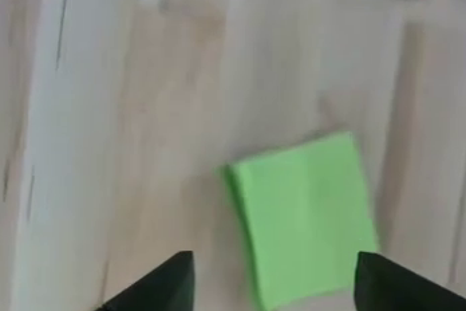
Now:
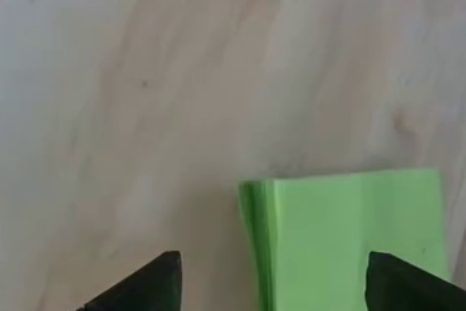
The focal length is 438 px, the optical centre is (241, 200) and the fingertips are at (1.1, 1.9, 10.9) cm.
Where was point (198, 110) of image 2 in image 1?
[184, 120]
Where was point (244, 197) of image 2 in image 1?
[225, 178]
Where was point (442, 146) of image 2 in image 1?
[358, 113]
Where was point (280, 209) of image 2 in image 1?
[248, 184]
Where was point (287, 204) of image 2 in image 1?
[253, 179]
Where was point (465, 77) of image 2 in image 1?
[369, 60]
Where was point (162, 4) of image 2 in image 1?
[145, 51]
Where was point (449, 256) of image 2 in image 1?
[370, 189]
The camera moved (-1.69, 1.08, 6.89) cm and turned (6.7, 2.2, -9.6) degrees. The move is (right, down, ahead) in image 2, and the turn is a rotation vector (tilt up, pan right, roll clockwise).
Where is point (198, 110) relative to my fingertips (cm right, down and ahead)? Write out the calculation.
Match in image 1: (184, 120)
Lens distortion: small
Without the rotation = (184, 120) rotated by (-6.7, -2.2, 9.6) degrees = (178, 162)
Shift in y = 162 − 110 = 52 px
Pixels from centre = 162 − 200 = -38 px
Depth = (focal length × move down − pixels from centre × move ahead) ÷ shift = (438 × 1.08 − (-38) × 6.89) ÷ 52 = (473.04 − (-261.82)) ÷ 52 = 734.86 ÷ 52 = 14.1 cm
Right of the camera = (x − centre x) × depth ÷ focal length = (198 − 241) × 14.1 ÷ 438 = -1.4 cm
Down from the camera = (y − centre y) × depth ÷ focal length = (110 − 200) × 14.1 ÷ 438 = -2.9 cm
From the fingertips = (right, down, depth) − fingertips = (-1.4, -2.9, 14.1) − (1.1, 1.9, 10.9) = (-2.5, -4.8, 3.2) cm
Would the fingertips close on that exact spot? no
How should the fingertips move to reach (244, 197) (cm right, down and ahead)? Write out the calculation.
Match in image 1: (225, 178)
Lens distortion: small
Without the rotation = (225, 178) rotated by (-6.7, -2.2, 9.6) degrees = (208, 225)
Shift in x = 208 − 244 = -36 px
Pixels from centre = 208 − 241 = -33 px
Depth = (focal length × move right − pixels from centre × move ahead) ÷ shift = (438 × (-1.69) − (-33) × 6.89) ÷ (-36) = (-740.22 − (-227.37)) ÷ (-36) = -512.85 ÷ (-36) = 14.2 cm
Right of the camera = (x − centre x) × depth ÷ focal length = (244 − 241) × 14.2 ÷ 438 = 0.1 cm
Down from the camera = (y − centre y) × depth ÷ focal length = (197 − 200) × 14.2 ÷ 438 = -0.1 cm
From the fingertips = (right, down, depth) − fingertips = (0.1, -0.1, 14.2) − (1.1, 1.9, 10.9) = (-1.0, -2.0, 3.3) cm
Would the fingertips close on that exact spot? no
